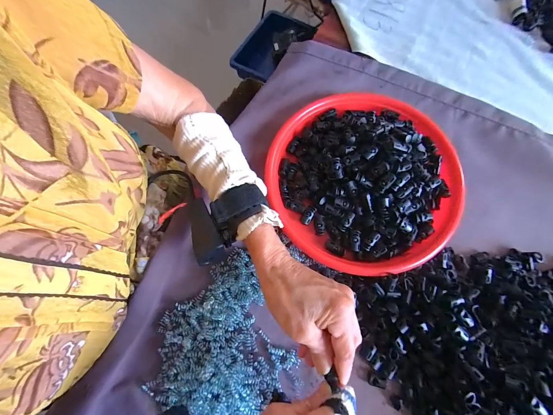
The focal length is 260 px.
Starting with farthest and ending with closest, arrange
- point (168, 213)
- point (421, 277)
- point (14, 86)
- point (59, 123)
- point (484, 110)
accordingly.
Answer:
point (484, 110) → point (421, 277) → point (168, 213) → point (59, 123) → point (14, 86)

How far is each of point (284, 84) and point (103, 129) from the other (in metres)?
0.301

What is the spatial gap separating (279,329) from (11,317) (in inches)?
9.61

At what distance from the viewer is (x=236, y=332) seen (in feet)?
1.043

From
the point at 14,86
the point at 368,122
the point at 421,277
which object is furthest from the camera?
the point at 368,122

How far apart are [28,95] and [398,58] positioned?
495mm

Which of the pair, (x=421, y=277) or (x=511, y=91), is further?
(x=511, y=91)

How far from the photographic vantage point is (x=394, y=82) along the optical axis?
421 mm

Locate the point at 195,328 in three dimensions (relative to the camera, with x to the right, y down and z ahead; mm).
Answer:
(-98, 146, 317)

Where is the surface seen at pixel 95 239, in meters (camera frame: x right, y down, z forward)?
(-0.148, 0.026, 0.213)

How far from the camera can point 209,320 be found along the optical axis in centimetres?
31.8

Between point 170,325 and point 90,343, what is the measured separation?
85 mm

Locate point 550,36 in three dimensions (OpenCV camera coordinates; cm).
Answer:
(45.6, -28.4, 43.5)

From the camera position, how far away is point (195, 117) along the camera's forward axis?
273 millimetres

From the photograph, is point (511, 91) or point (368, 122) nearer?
point (368, 122)

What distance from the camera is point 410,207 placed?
0.329 metres

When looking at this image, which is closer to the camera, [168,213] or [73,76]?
[73,76]

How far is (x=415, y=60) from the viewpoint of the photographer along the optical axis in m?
0.439

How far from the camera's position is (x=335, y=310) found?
213 millimetres

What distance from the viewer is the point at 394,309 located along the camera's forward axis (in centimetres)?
30.6

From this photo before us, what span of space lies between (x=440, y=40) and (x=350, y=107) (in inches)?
8.54

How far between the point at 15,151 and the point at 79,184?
2.08 inches

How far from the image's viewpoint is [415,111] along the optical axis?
1.221 ft
